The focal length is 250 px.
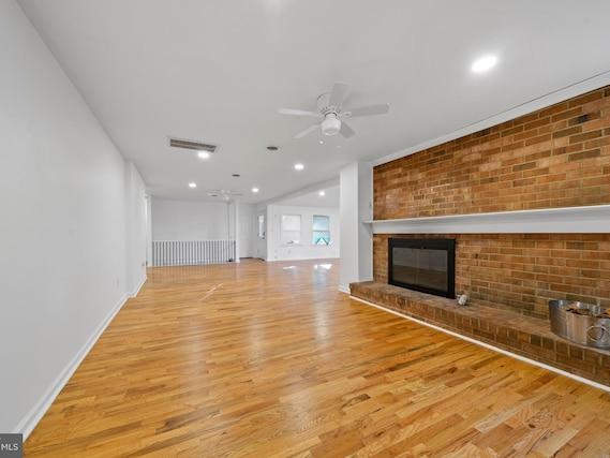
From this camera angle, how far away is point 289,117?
2.73m

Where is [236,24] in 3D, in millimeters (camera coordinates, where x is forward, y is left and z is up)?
(1522, 428, 1255)

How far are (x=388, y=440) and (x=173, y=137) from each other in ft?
12.4

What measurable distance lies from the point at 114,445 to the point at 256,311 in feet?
7.83

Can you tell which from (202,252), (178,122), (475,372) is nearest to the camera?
(475,372)

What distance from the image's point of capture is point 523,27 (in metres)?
1.66

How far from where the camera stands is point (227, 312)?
11.8ft

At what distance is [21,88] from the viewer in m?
1.35

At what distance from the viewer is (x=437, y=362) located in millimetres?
2347

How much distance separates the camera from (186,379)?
195cm

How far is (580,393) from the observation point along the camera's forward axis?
195 centimetres

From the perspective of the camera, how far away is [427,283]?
3.83m

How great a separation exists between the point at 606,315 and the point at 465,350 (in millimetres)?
1050

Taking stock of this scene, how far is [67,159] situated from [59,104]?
0.40 metres

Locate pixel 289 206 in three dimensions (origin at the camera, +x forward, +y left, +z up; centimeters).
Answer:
(1035, 67, 93)

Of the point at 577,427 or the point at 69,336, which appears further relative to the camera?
the point at 69,336

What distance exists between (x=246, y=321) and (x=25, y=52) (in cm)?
305

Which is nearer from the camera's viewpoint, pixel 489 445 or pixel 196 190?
pixel 489 445

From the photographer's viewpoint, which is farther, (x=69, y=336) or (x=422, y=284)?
(x=422, y=284)

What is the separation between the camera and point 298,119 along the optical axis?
9.14 ft

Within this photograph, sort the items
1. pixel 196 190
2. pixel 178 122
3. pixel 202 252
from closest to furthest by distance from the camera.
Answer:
pixel 178 122 < pixel 196 190 < pixel 202 252

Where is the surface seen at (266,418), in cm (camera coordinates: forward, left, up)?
(156, 25, -119)

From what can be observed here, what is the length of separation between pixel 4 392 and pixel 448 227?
13.8 ft
